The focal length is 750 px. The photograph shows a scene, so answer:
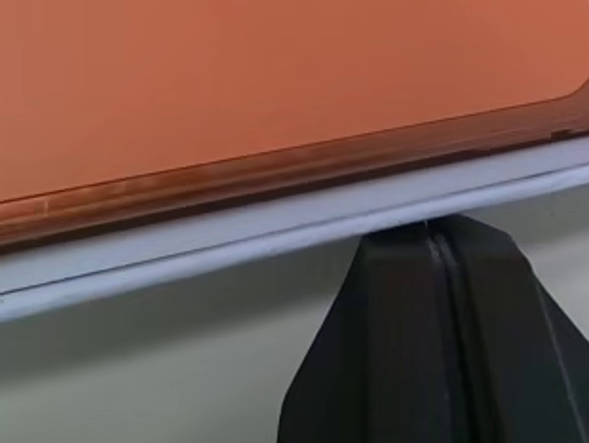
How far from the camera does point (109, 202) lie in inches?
3.02

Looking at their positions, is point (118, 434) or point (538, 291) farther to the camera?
point (118, 434)

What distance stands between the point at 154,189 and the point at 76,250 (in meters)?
0.01

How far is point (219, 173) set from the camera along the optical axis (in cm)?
7.9

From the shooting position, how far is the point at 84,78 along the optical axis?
0.258ft

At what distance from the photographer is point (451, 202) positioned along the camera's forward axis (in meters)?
0.09

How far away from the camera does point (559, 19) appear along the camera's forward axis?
0.305ft

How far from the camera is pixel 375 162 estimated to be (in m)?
0.09

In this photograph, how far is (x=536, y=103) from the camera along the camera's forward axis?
0.297 ft

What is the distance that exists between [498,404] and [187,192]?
0.123 ft

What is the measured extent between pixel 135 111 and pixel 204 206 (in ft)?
0.04

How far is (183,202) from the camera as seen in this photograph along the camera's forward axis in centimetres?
7.9

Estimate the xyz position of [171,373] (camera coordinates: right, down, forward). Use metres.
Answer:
(-0.016, 0.020, 0.103)

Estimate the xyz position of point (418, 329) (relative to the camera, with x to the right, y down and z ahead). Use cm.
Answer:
(1.1, 1.0, 6.8)

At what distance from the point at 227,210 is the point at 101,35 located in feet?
0.07

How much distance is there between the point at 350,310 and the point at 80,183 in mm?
30

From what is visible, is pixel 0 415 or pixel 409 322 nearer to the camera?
pixel 409 322

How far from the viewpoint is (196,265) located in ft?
0.27

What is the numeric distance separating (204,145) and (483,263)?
31mm

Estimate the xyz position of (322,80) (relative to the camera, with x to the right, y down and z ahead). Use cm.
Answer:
(0.3, -1.6, 8.3)
